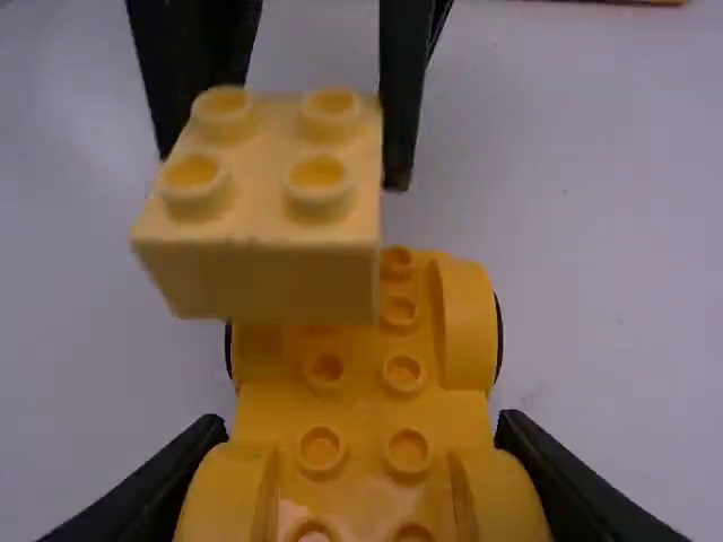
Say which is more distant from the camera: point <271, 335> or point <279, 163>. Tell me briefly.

Point <271, 335> is farther.

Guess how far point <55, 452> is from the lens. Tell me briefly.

Looks like 103 mm.

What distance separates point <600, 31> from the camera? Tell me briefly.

Roughly 301 mm from the viewpoint.

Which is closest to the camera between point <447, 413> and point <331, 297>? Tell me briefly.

Looks like point <331, 297>.

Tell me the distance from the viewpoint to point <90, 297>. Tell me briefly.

It's about 133 mm away.

